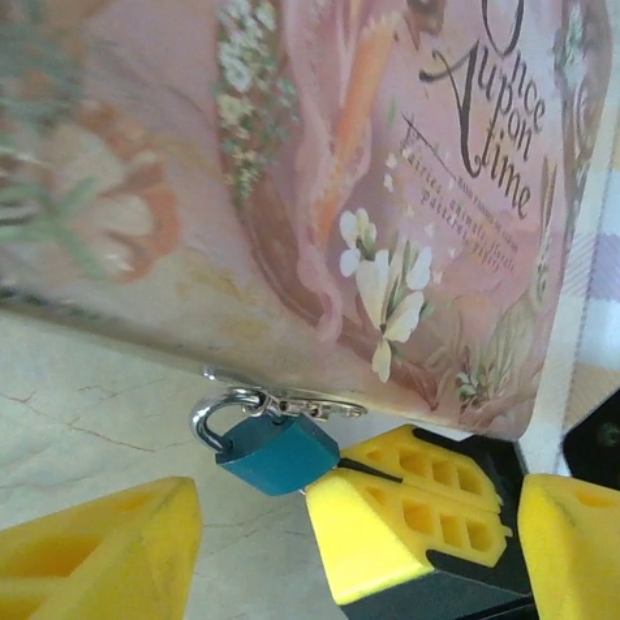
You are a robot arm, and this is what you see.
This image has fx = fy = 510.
[request] The gripper should point straight at the clasp at (318,409). How far must it move in each in-plane direction?
[reply] 0.8 cm left, then 0.9 cm up
[request] What's the straight-line gap from fingertip to the key at (371,472)?
[reply] Approx. 6.0 cm
[request] Is the arm lined up on the pink tin at (375,163), give or take 3 cm? True or false?
[reply] False
[request] How far must I push the gripper forward so the fingertips line up with the pink tin at (375,163)?
[reply] Approx. 3.0 cm
[request] the depth at the clasp at (318,409)?
[reply] Approx. 10.3 cm
